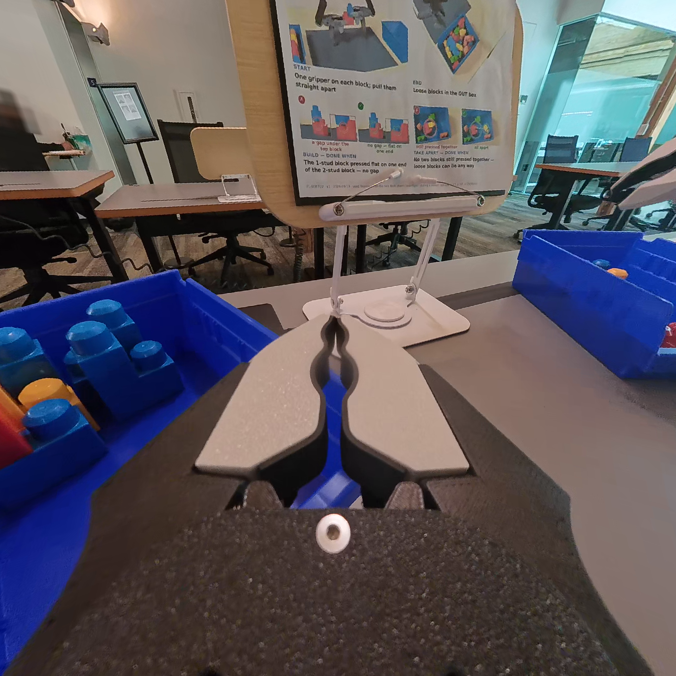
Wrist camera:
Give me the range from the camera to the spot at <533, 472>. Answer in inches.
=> 2.5
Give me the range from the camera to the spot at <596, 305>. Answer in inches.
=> 14.2
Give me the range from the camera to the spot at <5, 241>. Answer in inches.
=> 58.3
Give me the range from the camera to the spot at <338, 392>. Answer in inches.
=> 7.3
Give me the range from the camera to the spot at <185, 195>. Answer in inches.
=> 59.7
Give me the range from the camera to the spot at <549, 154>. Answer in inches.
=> 117.2
